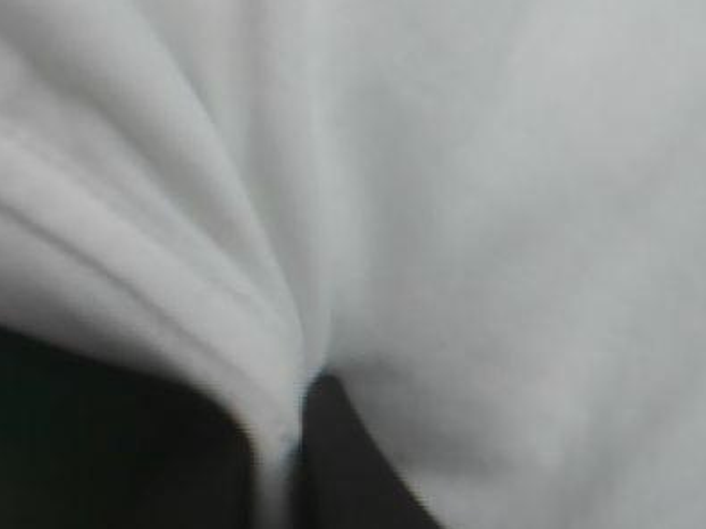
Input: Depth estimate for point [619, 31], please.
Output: Somewhere near 13 centimeters.
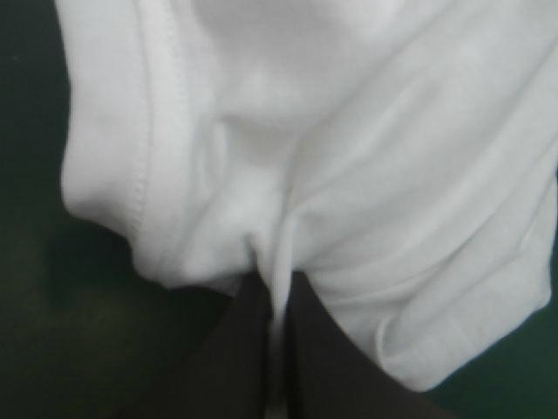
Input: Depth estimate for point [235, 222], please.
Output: Somewhere near 11 centimeters.
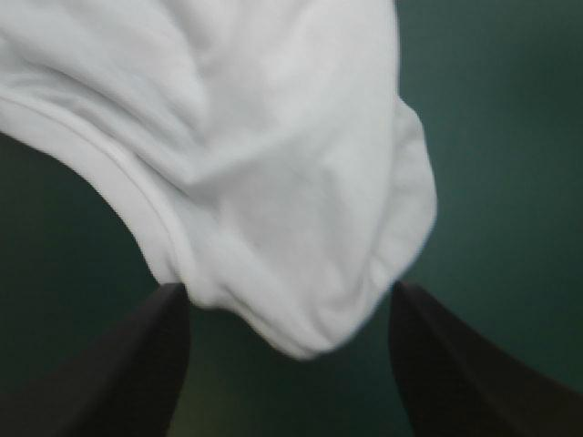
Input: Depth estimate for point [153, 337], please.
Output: Somewhere near 9 centimeters.
